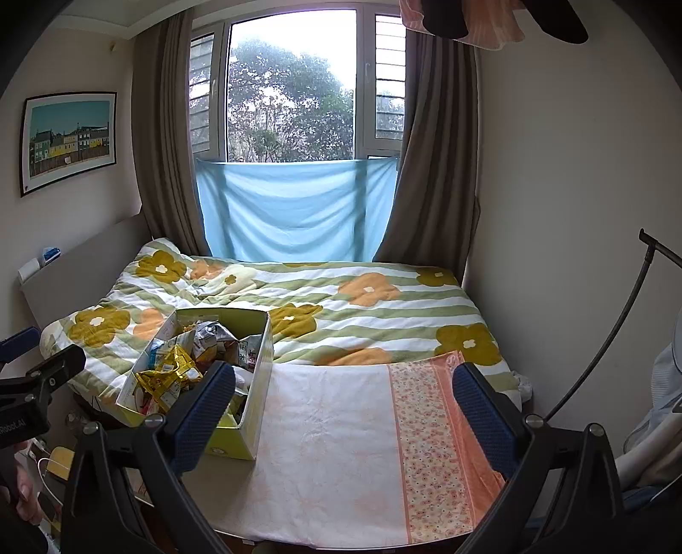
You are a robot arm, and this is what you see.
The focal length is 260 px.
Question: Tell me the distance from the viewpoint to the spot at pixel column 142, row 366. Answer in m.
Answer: 0.40

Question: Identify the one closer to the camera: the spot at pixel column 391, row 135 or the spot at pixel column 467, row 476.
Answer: spot at pixel column 467, row 476

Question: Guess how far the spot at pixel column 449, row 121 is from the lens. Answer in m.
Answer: 1.15

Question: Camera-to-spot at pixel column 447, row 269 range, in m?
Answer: 1.49

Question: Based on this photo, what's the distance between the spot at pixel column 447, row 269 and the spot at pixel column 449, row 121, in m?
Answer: 0.89

